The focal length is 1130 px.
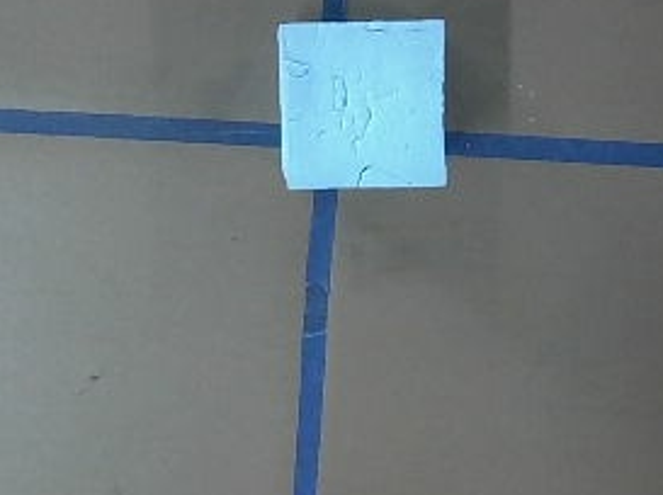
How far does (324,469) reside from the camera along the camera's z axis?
0.496 m

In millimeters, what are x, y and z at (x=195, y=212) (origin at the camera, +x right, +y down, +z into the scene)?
(-57, -15, 470)

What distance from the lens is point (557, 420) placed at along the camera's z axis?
494 millimetres

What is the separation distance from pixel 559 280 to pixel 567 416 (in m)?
0.060

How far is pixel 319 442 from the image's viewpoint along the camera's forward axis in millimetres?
493

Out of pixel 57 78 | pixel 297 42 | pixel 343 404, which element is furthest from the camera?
pixel 343 404

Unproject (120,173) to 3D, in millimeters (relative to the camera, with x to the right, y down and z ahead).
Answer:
(-88, -31, 466)

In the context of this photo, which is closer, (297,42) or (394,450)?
(297,42)

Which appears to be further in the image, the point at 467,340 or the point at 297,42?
the point at 467,340

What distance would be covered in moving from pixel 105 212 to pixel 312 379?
113 mm

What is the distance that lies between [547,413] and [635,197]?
0.099 m

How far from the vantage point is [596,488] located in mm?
501

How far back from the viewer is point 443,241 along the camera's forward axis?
0.476 meters

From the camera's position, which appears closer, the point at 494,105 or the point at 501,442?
the point at 494,105

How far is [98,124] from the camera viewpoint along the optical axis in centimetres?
46.1

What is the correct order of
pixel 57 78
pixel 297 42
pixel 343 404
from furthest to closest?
pixel 343 404
pixel 57 78
pixel 297 42

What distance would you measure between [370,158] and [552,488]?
7.25 inches

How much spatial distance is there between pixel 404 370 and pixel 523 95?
4.96 inches

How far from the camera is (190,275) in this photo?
1.561 feet

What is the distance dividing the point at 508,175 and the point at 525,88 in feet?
0.120

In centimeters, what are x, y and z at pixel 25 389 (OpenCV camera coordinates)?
(-13.2, 6.1, 48.5)

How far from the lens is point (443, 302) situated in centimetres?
48.1

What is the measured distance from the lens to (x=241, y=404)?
48.9 cm
